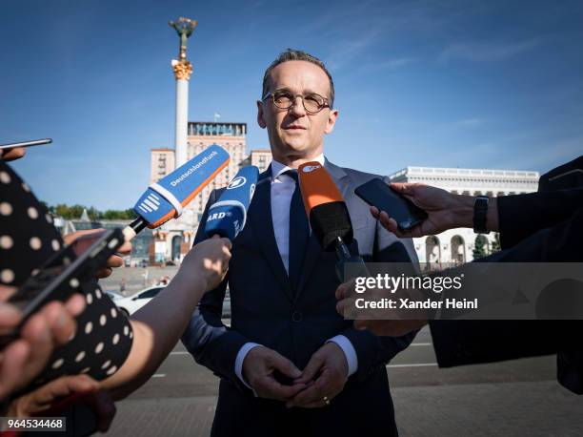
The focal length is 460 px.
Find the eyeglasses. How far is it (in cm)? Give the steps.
Location: (291, 97)
Endpoints: (264, 96), (331, 106)
Size in the image = sqrt((331 - 264)**2 + (106 - 96)**2) = 68 px
Actual size ~ 13.7 cm
Distance = focal length * actual size / size in the image = 460 * 13.7 / 68 = 92.7 cm
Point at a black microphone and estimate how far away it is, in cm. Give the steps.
Location: (329, 217)
Endpoints: (306, 162), (353, 277)
Size in the image = sqrt((353 - 306)**2 + (277 - 162)**2) = 124 px
Actual size ~ 20.7 cm
Distance = focal length * actual size / size in the image = 460 * 20.7 / 124 = 76.8 cm
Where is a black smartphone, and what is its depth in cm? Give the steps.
Location: (391, 203)
Endpoints: (360, 185), (420, 221)
Size in the image = sqrt((420 - 360)**2 + (221 - 185)**2) = 70 px
Actual size ~ 12.4 cm
Distance = focal length * actual size / size in the image = 460 * 12.4 / 70 = 81.5 cm
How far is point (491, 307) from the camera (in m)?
0.588
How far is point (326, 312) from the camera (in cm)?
84.9
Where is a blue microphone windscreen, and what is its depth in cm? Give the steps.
Location: (180, 187)
Endpoints: (142, 218), (225, 151)
Size in the image = sqrt((225 - 142)**2 + (218 - 151)**2) = 107 px
Actual size ~ 20.5 cm
Distance = focal length * actual size / size in the image = 460 * 20.5 / 107 = 88.1 cm
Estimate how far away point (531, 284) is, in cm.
57.8
